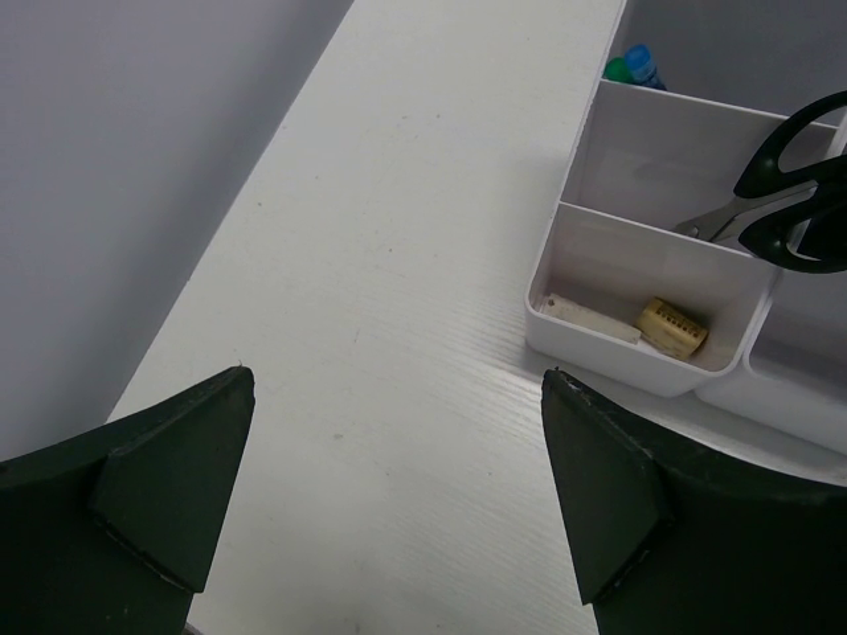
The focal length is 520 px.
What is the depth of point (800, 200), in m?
0.20
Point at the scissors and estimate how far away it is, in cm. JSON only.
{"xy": [781, 185], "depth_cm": 20.1}
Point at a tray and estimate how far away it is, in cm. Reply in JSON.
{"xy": [609, 360], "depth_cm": 26.3}
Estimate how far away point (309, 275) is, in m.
0.36
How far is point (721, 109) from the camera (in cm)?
21.1
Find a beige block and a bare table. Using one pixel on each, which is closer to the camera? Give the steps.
Beige block: at (671, 326), depth ≈ 27.2 cm
Bare table: at (397, 199), depth ≈ 36.1 cm
Compare the depths: 27.2 < 36.1
Answer: beige block
